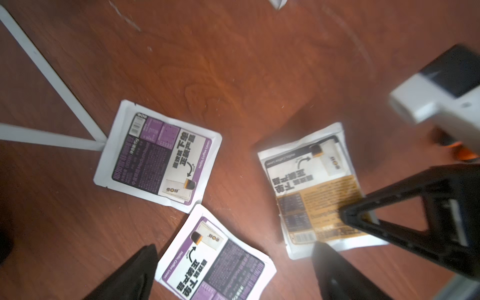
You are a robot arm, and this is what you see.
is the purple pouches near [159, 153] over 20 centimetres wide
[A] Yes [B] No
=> B
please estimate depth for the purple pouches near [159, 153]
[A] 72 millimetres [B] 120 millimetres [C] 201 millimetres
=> C
